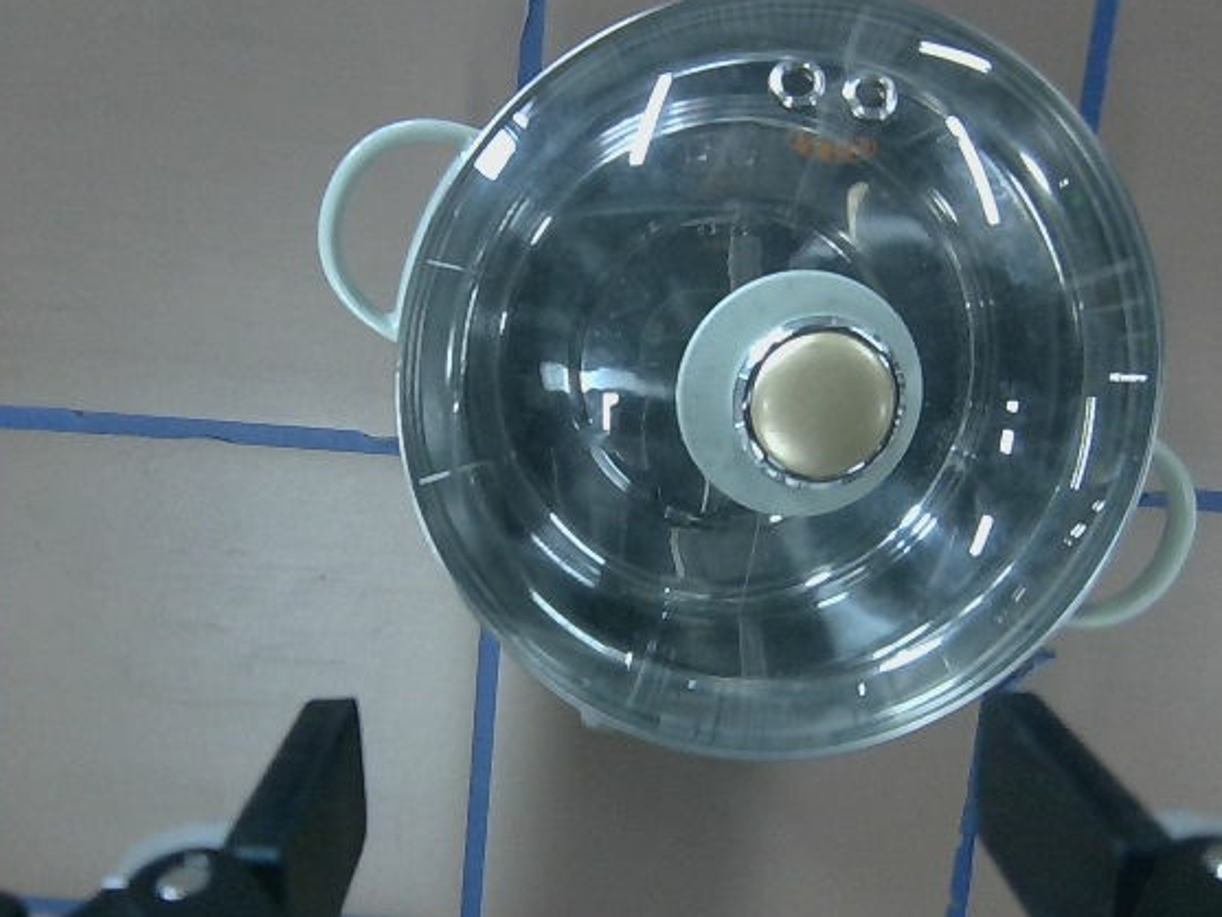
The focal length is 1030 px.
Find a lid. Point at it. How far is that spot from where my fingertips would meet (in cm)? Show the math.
Where the fingertips would meet: pixel (666, 728), depth ~ 15.9 cm
Lid: pixel (782, 334), depth ~ 26.4 cm
Forward = object depth - fingertip depth = 26.4 - 15.9 = 10.5 cm
Right of the fingertips ~ 3.7 cm
Down from the fingertips ~ -7.6 cm
Total distance = sqrt(forward**2 + right**2 + down**2) = sqrt(10.5**2 + 3.7**2 + (-7.6)**2) = 13.5 cm
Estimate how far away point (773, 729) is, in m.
0.335
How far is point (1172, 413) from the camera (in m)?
0.462
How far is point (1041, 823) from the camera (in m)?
0.123
